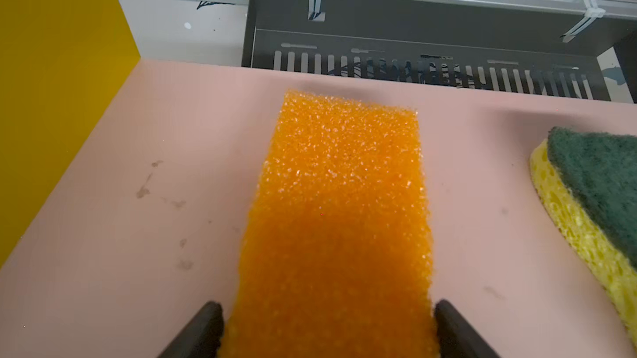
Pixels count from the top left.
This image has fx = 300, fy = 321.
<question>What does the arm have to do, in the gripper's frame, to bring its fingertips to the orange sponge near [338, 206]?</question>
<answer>0.6cm right, then 1.8cm up, then 2.9cm forward</answer>
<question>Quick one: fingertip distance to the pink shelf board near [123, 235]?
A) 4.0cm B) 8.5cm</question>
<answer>B) 8.5cm</answer>
